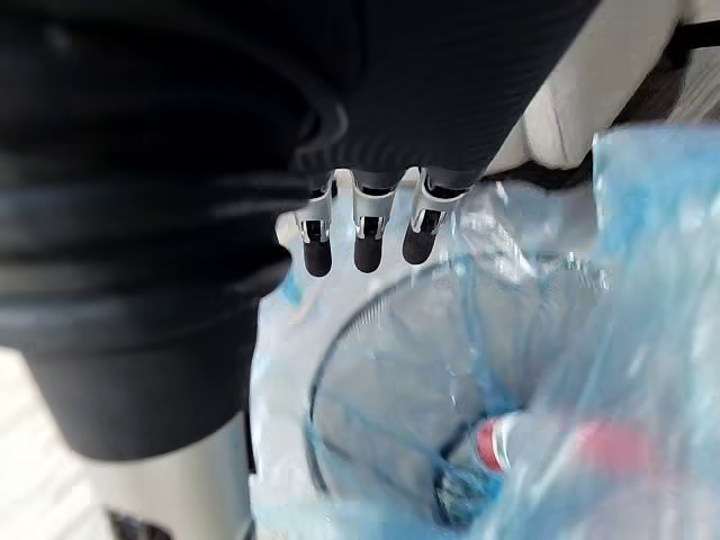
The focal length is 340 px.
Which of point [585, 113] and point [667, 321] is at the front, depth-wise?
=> point [667, 321]
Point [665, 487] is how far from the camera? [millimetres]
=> 94
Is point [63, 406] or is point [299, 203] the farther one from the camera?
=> point [299, 203]
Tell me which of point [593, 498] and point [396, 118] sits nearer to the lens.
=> point [396, 118]
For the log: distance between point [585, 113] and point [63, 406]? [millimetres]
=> 546
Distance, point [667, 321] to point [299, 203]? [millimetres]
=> 135
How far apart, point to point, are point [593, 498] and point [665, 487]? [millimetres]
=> 19
